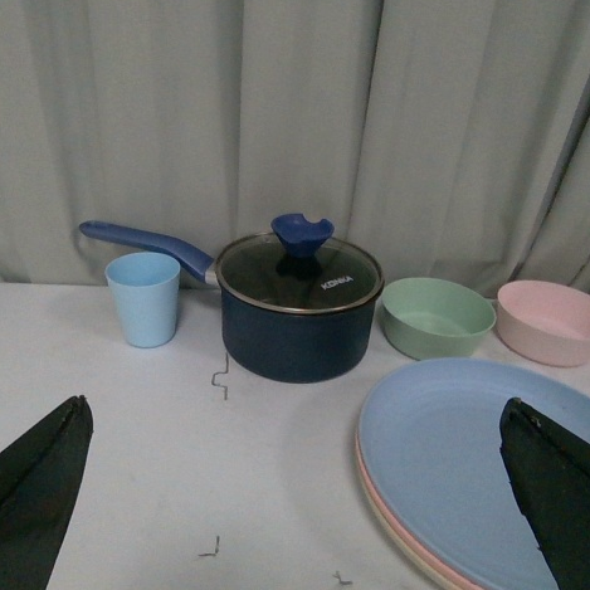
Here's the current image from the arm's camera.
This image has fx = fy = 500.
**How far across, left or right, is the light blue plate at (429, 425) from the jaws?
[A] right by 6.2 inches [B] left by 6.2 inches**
A

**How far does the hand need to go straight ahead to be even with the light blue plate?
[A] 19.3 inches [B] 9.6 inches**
B

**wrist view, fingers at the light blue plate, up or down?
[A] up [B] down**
B

